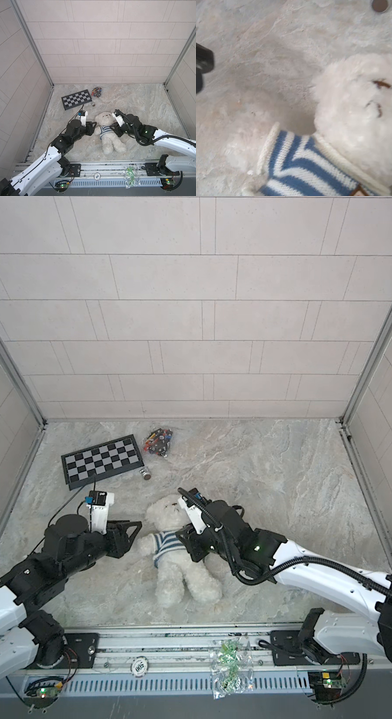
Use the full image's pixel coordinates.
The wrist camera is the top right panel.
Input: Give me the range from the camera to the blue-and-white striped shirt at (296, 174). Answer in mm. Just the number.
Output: 166
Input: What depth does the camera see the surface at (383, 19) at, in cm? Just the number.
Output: 32.2
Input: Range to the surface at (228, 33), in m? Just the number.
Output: 0.430
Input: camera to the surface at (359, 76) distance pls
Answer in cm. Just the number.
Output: 18.3
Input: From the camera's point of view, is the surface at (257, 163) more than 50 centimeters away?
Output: Nope
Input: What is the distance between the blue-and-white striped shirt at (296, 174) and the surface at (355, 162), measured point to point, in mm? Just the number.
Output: 49
